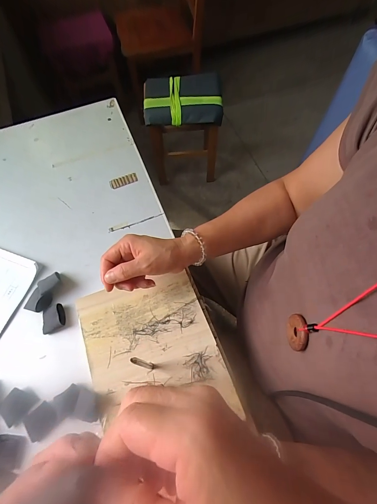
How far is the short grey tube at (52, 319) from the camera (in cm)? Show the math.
Endpoints: (54, 303), (54, 332)
Real size ≈ 4.7 cm
Size in pixels = 332 - 303 = 29 px
Focal length ≈ 250 px
Distance from the camera = focal length × real size / size in pixels = 250 × 4.7 / 29 = 40.5 cm
